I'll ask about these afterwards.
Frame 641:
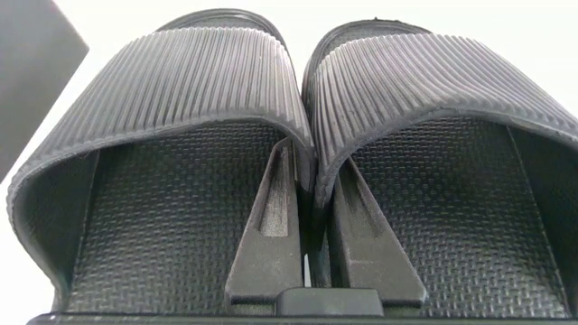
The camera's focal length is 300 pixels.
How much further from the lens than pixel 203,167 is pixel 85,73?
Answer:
15.0 cm
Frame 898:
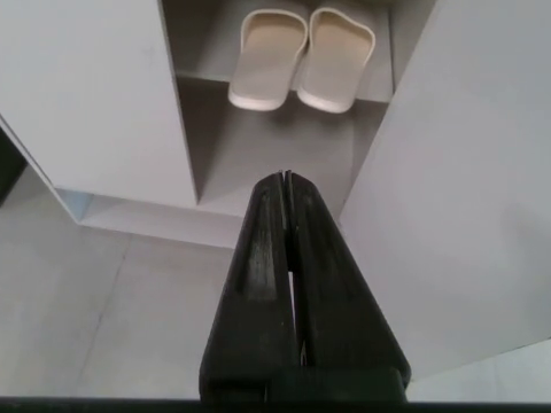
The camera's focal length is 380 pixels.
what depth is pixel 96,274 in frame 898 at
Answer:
73.7 cm
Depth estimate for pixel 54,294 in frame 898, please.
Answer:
71.8 cm
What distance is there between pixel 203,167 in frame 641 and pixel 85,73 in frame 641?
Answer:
22.9 cm
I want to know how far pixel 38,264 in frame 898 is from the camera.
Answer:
75.0 cm
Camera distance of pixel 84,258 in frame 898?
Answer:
74.6 cm
